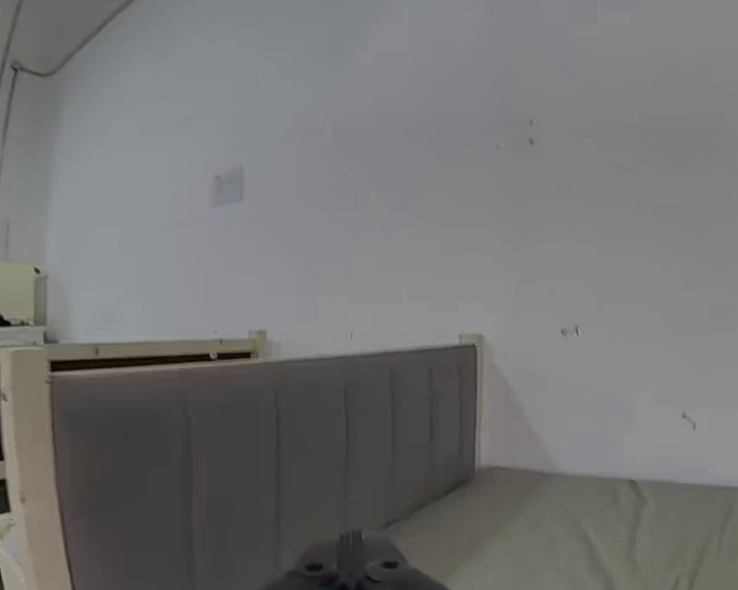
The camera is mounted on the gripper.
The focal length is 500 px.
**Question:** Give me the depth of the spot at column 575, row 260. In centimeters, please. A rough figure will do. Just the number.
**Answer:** 128

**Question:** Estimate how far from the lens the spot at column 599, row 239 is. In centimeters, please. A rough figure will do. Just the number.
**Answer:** 124

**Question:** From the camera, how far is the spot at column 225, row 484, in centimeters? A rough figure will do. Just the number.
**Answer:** 61

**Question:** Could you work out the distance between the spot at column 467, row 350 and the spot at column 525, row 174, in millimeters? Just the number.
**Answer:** 534

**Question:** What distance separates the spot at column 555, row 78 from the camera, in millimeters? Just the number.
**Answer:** 1319

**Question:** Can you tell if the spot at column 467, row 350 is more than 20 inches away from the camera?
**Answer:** Yes

